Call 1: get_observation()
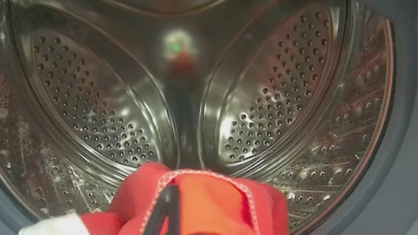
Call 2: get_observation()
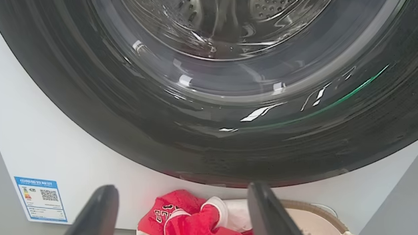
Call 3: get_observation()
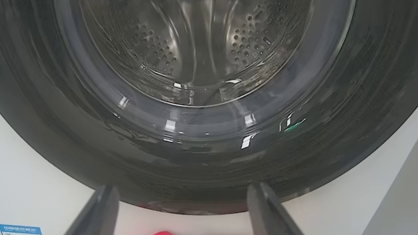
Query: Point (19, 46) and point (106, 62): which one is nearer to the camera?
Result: Point (19, 46).
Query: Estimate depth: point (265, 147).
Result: 39.9 centimetres.
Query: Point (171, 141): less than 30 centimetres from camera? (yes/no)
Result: No.
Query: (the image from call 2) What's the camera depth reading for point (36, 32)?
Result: 32.5 centimetres.
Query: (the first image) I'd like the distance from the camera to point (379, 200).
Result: 21.6 centimetres.
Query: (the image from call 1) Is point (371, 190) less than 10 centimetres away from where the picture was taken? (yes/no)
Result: No.
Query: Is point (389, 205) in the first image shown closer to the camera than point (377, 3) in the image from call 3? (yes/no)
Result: Yes.
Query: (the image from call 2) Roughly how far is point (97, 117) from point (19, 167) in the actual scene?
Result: 20.7 centimetres.
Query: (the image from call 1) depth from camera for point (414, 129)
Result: 19.2 centimetres.
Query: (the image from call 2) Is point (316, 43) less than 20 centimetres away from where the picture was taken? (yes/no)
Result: No.
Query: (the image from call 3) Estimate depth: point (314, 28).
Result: 36.7 centimetres.
